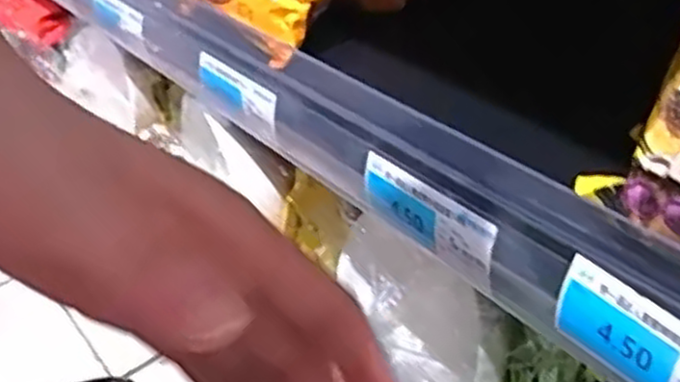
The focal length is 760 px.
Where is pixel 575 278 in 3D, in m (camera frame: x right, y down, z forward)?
(0.096, 0.036, 0.298)

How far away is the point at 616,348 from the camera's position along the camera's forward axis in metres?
0.286

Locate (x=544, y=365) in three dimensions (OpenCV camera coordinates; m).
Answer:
(0.117, 0.100, 0.420)

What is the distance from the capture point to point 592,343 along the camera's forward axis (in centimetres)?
29.8

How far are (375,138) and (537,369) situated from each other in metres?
0.162

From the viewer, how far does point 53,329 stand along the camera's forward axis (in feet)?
3.465

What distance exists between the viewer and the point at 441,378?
0.425m

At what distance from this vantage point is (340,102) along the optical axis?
1.383 ft

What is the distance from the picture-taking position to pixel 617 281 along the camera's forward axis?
0.924ft

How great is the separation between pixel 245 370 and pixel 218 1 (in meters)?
0.316

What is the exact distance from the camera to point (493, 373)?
0.423 metres

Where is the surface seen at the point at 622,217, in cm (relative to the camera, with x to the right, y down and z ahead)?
(10.7, 1.0, 27.5)

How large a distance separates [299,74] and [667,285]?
25.4 cm

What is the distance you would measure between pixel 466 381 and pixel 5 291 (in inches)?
31.55

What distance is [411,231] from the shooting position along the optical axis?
0.386 meters

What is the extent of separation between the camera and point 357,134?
413mm
